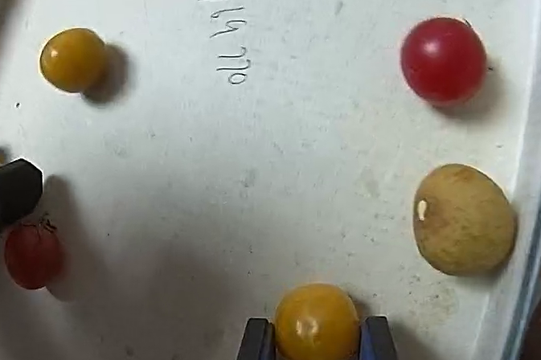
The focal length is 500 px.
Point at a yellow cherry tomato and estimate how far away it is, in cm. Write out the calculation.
Position in the image: (317, 326)
Edges: (274, 327), (359, 327)
Size in the image = 359 − 274 = 85 px
True size ≈ 2.1 cm
Depth = focal length × true size / size in the image = 500 × 2.1 / 85 = 12.4 cm
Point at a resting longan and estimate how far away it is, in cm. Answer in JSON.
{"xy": [462, 217], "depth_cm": 10.7}
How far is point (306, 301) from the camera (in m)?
0.118
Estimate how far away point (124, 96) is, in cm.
14.8
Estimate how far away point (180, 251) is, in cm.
14.0
